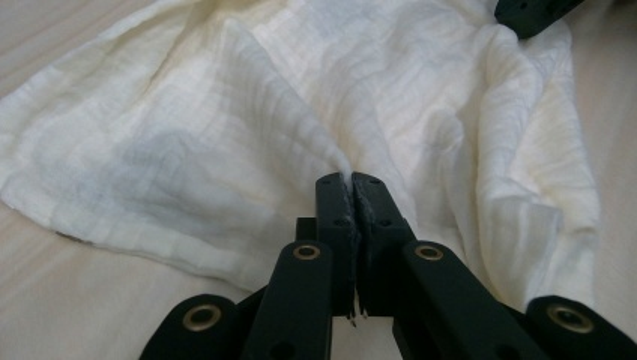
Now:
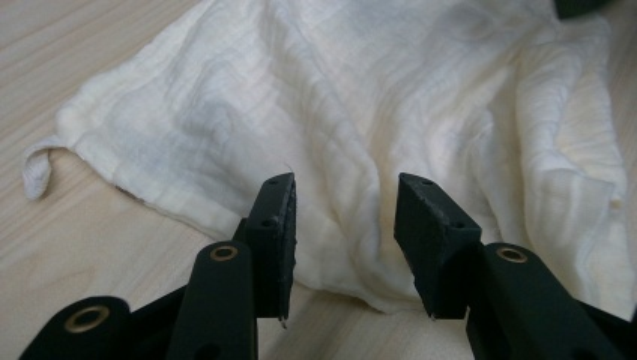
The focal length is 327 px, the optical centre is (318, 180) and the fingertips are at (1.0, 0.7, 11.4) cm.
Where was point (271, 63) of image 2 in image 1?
[219, 70]
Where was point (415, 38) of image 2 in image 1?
[380, 36]
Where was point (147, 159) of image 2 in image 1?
[88, 196]
